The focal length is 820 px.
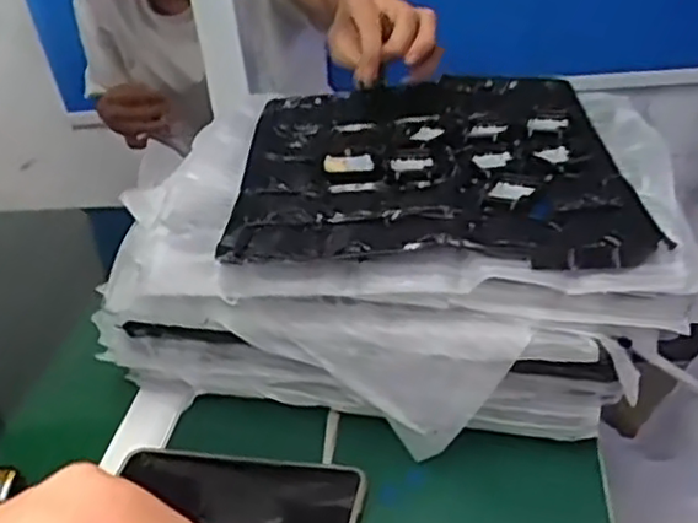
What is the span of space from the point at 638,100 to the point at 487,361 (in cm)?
72.1

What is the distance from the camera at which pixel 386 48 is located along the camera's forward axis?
572 mm

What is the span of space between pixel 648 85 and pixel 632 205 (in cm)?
63.5

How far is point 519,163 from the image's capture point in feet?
1.754

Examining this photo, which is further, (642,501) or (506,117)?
(642,501)

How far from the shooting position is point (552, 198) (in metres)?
0.510

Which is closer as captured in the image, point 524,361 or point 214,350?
point 524,361

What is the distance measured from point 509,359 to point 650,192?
14.3 cm

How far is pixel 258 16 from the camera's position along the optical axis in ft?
2.944

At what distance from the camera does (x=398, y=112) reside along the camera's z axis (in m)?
0.614

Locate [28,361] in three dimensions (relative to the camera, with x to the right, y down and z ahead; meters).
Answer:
(-0.371, 0.116, 0.959)

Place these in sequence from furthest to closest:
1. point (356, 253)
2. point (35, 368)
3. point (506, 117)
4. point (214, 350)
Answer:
point (35, 368) > point (506, 117) > point (214, 350) > point (356, 253)

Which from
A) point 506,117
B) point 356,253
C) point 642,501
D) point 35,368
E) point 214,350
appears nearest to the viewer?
point 356,253

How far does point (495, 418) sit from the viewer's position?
0.508 meters

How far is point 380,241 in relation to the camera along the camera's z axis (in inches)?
18.75

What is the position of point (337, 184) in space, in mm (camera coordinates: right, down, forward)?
(-8, -51, 549)

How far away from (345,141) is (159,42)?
1.647ft

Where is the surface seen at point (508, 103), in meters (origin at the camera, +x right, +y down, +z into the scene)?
(0.118, -0.117, 0.609)

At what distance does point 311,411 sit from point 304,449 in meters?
0.028

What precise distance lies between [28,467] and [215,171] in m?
0.576

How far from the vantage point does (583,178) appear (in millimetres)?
521

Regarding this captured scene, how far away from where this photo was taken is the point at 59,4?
1.068 meters

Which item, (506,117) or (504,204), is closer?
(504,204)
